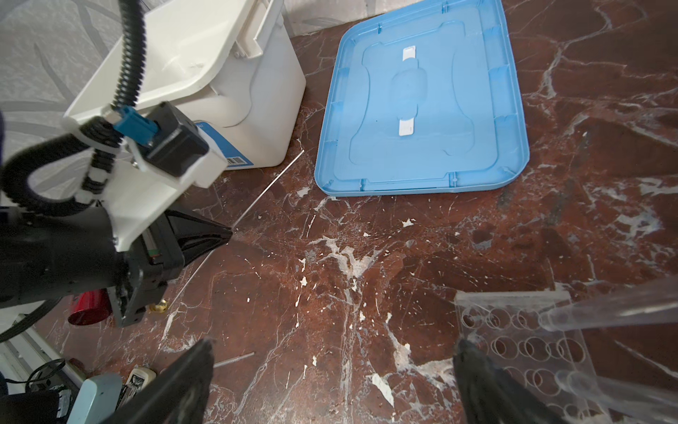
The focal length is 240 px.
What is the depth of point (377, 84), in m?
0.375
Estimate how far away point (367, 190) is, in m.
0.308
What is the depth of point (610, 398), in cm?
17.2
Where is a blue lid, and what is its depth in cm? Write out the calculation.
Position in the image: (424, 121)
Opposite edges: (328, 100), (519, 93)
Size in pixels = sqrt((519 - 328)^2 + (100 - 93)^2) = 191 px
Physical size: about 25.7 cm
Distance = focal length * physical size / size in pixels = 240 * 25.7 / 191 = 32.3 cm
